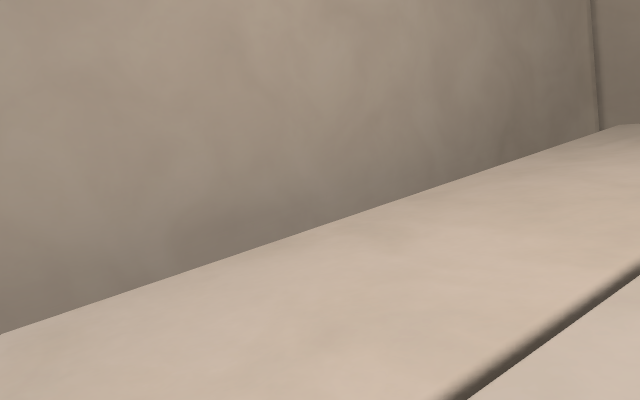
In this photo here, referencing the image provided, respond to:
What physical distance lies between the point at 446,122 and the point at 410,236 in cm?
123.4

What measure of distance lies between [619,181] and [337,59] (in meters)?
0.980

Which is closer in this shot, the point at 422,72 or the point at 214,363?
the point at 214,363

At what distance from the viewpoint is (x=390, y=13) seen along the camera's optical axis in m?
2.021

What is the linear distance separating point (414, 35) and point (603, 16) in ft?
4.572

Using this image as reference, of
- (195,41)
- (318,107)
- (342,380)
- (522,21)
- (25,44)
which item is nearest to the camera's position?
(342,380)

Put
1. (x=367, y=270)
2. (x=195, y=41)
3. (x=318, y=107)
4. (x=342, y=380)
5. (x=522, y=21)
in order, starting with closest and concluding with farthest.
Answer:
(x=342, y=380), (x=367, y=270), (x=195, y=41), (x=318, y=107), (x=522, y=21)

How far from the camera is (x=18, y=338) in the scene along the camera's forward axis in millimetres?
899

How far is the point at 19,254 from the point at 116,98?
0.457 metres

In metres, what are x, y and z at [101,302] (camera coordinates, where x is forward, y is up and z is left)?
(1.019, -0.191, 0.408)

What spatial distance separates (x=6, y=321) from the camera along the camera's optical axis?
1.304 m

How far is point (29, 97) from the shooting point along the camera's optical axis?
1.313 meters

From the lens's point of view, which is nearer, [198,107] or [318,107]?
[198,107]

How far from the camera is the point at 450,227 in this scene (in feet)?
3.722

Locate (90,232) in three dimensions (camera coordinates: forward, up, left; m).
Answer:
(1.412, -0.084, 0.594)

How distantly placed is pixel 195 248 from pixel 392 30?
109.1cm

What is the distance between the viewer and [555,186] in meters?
1.347

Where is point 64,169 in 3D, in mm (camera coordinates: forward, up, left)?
(1367, 76, 640)

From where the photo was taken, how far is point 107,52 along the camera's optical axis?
1418 millimetres

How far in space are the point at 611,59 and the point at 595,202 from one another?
2.124 metres

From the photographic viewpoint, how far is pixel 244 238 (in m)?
1.689

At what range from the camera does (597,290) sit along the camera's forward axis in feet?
2.398
